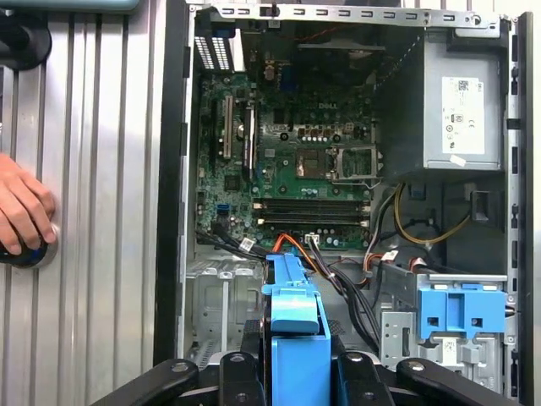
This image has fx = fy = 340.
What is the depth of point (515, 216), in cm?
32.2
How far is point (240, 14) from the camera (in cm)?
32.0
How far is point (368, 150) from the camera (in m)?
0.465
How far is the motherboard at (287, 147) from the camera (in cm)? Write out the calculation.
Real size ≈ 20.1 cm
Edge pixels: (283, 232), (291, 90)
Size in the image = √((291 - 283)² + (232 - 90)²) = 142 px
Distance from the camera = focal length × real size / size in the image = 340 × 20.1 / 142 = 48.1 cm
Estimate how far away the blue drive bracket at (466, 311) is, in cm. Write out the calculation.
Real size ≈ 8.2 cm
Edge pixels: (419, 311), (504, 311)
Size in the image = 504 - 419 = 85 px
Distance from the camera = focal length × real size / size in the image = 340 × 8.2 / 85 = 32.8 cm
